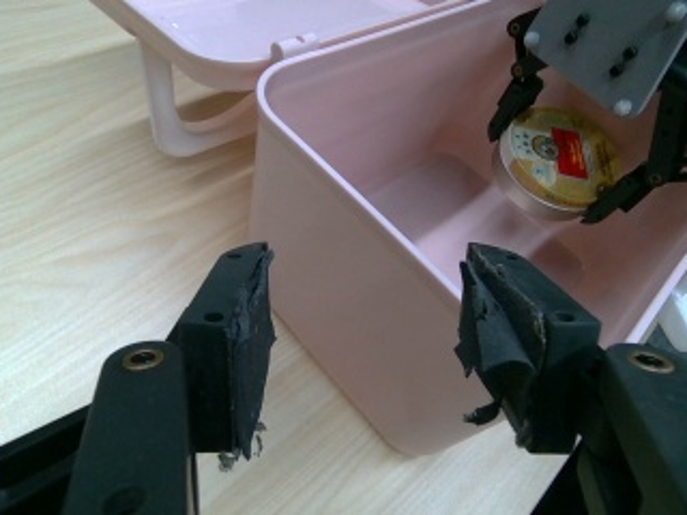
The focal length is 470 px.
pixel <439, 93> z distance from camera (mm): 301
depth excess of pixel <202, 136> over pixel <391, 389> (mm): 83
nearest pick (pixel <329, 134>, pixel <610, 119>): pixel <329, 134>
closest between pixel <430, 284> and pixel <557, 406>: pixel <557, 406>
